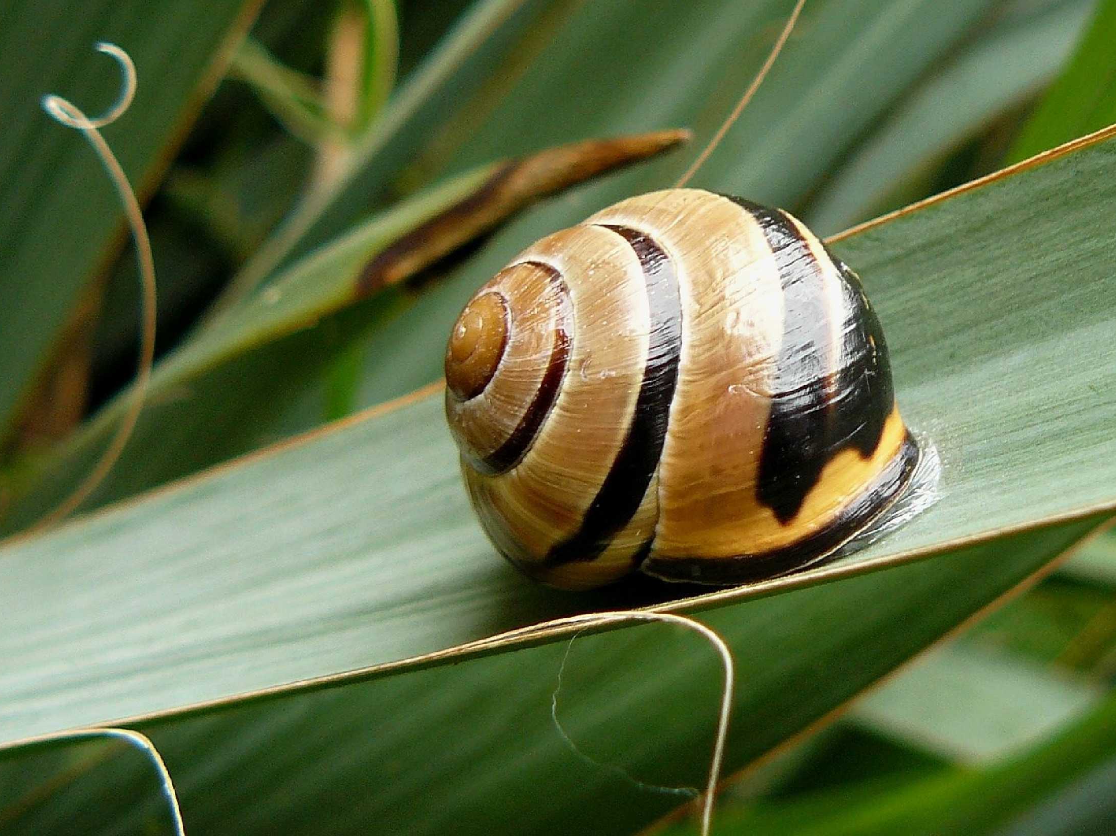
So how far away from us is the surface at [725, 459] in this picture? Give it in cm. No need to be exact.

5 centimetres.

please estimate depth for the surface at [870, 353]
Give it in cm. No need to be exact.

5 centimetres.

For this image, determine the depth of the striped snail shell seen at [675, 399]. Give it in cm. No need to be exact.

5 centimetres.

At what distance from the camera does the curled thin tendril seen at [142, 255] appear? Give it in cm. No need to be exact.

7 centimetres.

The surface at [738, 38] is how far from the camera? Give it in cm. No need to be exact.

8 centimetres.

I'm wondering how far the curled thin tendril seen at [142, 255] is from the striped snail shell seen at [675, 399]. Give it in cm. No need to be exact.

3 centimetres.

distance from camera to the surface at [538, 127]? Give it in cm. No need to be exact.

8 centimetres.

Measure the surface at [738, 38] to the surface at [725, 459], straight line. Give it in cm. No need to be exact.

4 centimetres.

